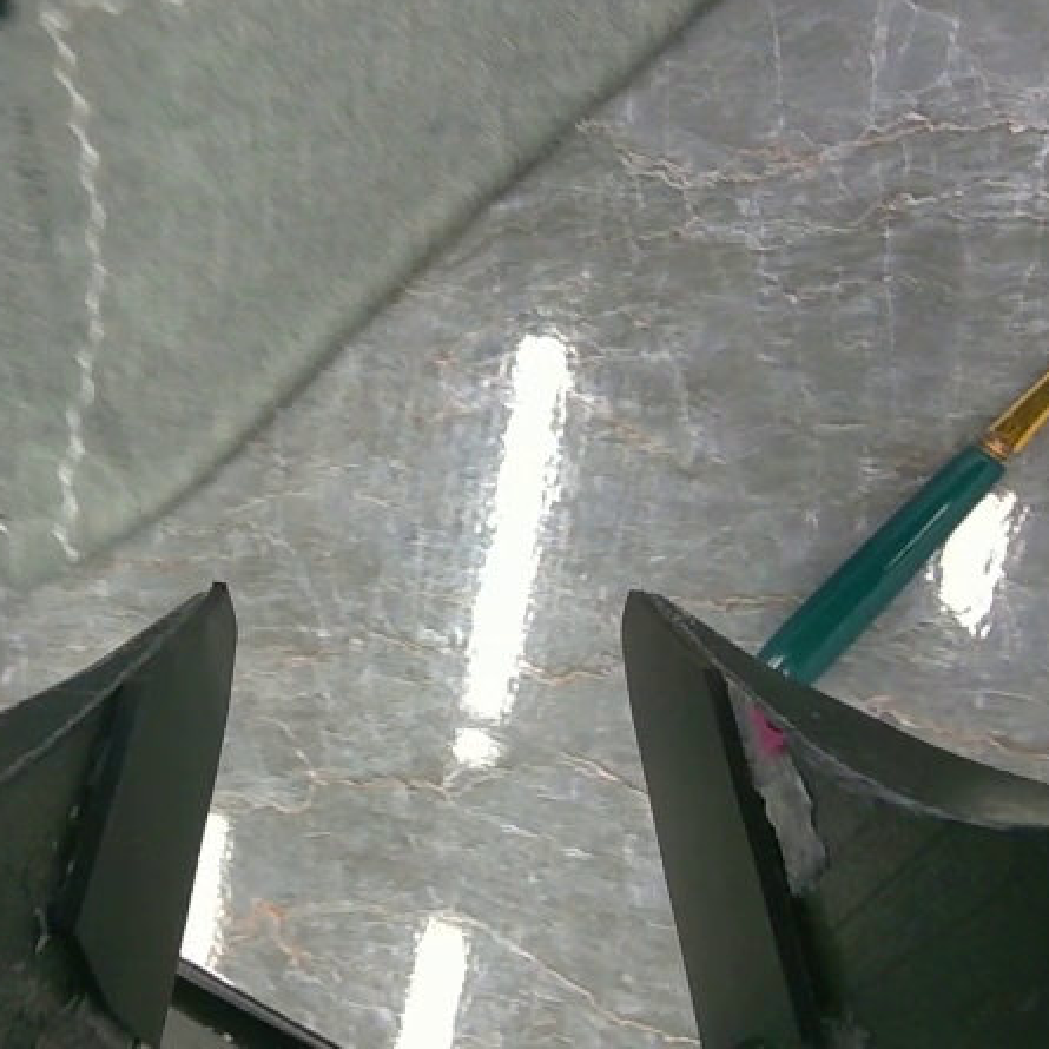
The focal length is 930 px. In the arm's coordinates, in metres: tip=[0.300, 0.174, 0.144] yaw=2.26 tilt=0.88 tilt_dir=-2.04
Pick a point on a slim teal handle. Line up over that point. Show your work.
Slim teal handle: at (885, 564)
Where the gripper would land: (631, 522)
Error right in the image ≈ 0.067 m
Error up in the image ≈ -0.007 m
Image right, in the arm's axes = (cos(yaw), sin(yaw)) = (cos(2.26), sin(2.26)) = (-0.636, 0.772)
Image up, in the arm's axes = (-sin(yaw), cos(yaw)) = (-0.772, -0.636)
Move = error right · image right + error up · image up = 0.067 · (-0.636, 0.772) + (-0.007) · (-0.772, -0.636) = (-0.037, 0.056) m
Goal = tip + move = (0.300, 0.174) + (-0.037, 0.056) = (0.263, 0.230) m
Distance to move = √((-0.037)² + 0.056²) = 0.067 m
Lined up before moving (within 0.02 m)? 0.067 ≥ 0.02, so no
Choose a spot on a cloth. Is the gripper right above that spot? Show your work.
Cloth: at (36, 272)
Where the gripper would land: (631, 522)
Error right in the image ≈ -0.234 m
Error up in the image ≈ 0.088 m
Image right, in the arm's axes = (cos(yaw), sin(yaw)) = (cos(2.26), sin(2.26)) = (-0.636, 0.772)
Image up, in the arm's axes = (-sin(yaw), cos(yaw)) = (-0.772, -0.636)
Move = error right · image right + error up · image up = -0.234 · (-0.636, 0.772) + 0.088 · (-0.772, -0.636) = (0.081, -0.237) m
Goal = tip + move = (0.300, 0.174) + (0.081, -0.237) = (0.381, -0.063) m
Distance to move = √(0.081² + (-0.237)²) = 0.250 m
Lined up (within 0.02 m)? 0.250 ≥ 0.02, so no
